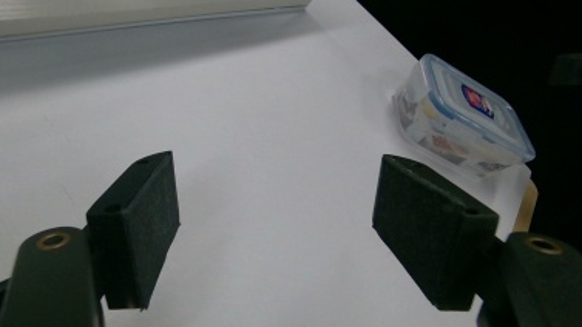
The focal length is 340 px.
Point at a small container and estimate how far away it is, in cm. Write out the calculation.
Pixel: (468, 119)
Endpoints: (401, 85), (525, 163)
Span in the image = sqrt((525 - 401)^2 + (163 - 85)^2) = 146 px
Physical span: about 13.3 cm
Distance from the camera = focal length * physical span / span in the image = 340 * 13.3 / 146 = 31.0 cm
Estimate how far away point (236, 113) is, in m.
0.243
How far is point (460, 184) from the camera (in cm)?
33.0
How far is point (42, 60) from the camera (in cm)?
19.5
